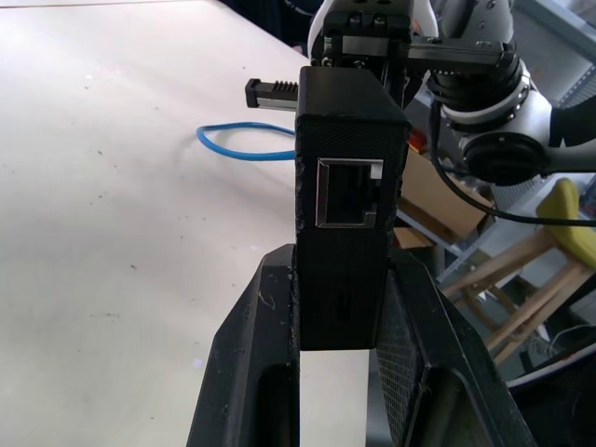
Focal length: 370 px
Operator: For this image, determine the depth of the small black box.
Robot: 7.8 centimetres
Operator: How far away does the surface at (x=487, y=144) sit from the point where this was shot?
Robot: 28.8 centimetres
